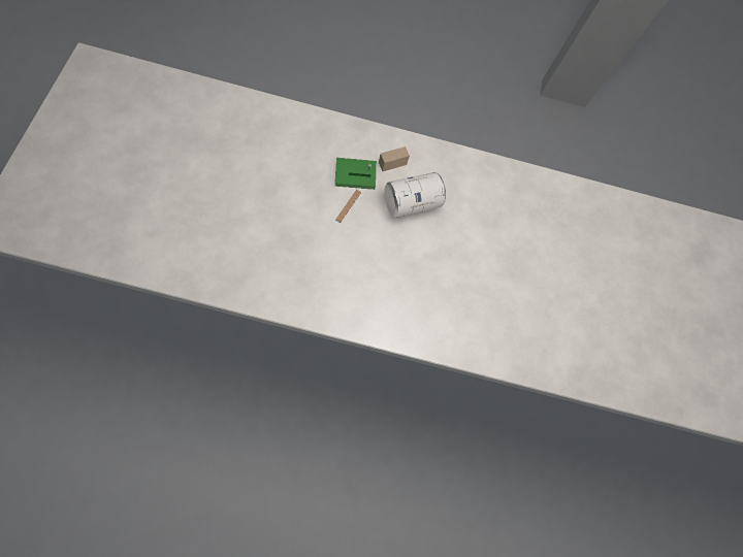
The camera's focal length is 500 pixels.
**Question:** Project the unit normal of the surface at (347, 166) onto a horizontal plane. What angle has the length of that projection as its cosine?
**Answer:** 90°.

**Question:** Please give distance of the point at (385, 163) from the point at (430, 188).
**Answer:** 122 millimeters.

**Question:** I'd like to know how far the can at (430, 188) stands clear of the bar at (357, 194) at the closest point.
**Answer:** 50 millimeters.

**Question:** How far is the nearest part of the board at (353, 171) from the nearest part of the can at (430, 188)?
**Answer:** 25 millimeters.

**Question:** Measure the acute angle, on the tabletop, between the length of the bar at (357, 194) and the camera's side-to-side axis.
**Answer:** 60°.

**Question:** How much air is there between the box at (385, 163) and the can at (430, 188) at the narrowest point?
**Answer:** 51 millimeters.

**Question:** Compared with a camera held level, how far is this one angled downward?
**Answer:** 69°.

